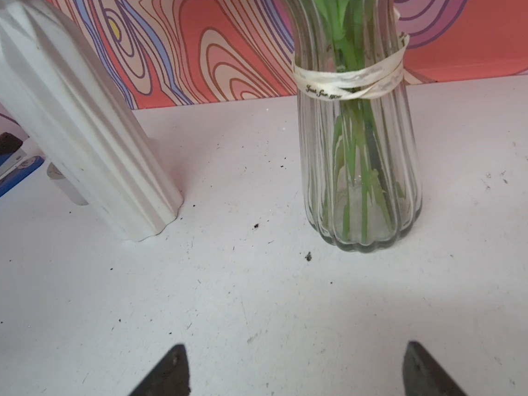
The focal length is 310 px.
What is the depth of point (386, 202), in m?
0.242
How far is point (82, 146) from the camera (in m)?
0.256
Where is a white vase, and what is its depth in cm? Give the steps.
Location: (31, 56)
Opposite edges: (17, 121), (98, 58)
Span in pixels = √((98 − 17)² + (121 − 58)²) = 103 px
Actual span ≈ 7.8 cm
Depth = focal length × actual span / span in pixels = 310 × 7.8 / 103 = 23.5 cm
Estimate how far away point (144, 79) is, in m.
0.606
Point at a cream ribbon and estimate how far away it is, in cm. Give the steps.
Location: (376, 79)
Opposite edges: (298, 88), (402, 62)
Span in pixels = √((402 − 298)² + (88 − 62)²) = 107 px
Actual span ≈ 6.5 cm
Depth = focal length × actual span / span in pixels = 310 × 6.5 / 107 = 18.8 cm
